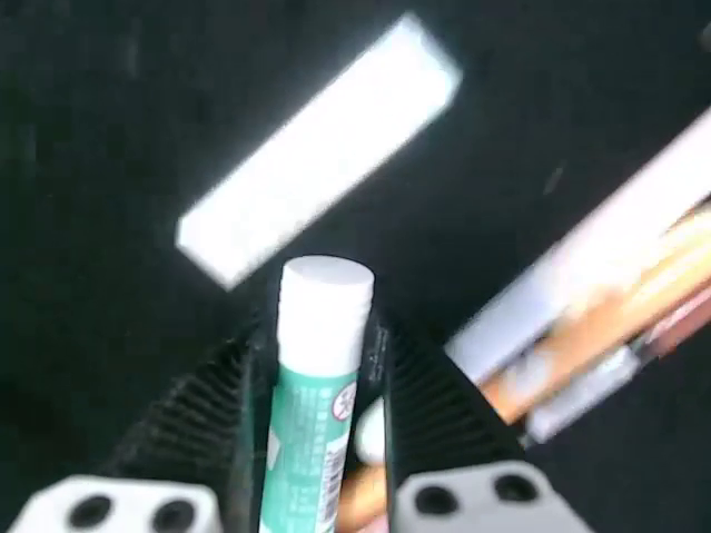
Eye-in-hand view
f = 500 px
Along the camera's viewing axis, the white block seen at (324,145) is 11.1 centimetres out.
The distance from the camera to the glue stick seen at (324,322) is 11.2 centimetres.
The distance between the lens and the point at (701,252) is 11.4 centimetres.
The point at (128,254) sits 12.2 centimetres from the camera.
